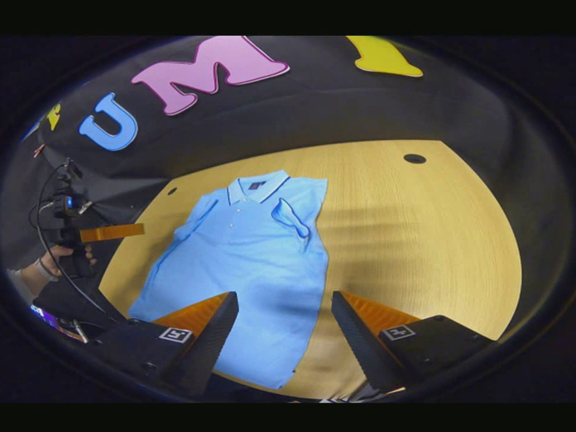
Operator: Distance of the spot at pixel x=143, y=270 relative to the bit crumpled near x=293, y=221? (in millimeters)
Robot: 474 mm
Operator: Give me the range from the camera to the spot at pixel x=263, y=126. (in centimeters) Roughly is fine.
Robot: 53 cm
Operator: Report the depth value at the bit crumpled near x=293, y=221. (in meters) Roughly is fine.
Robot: 0.36 m
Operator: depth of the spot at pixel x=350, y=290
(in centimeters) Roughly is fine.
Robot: 25 cm
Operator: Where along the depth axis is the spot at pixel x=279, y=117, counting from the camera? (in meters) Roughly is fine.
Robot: 0.49 m
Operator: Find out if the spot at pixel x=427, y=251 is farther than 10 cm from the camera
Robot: Yes
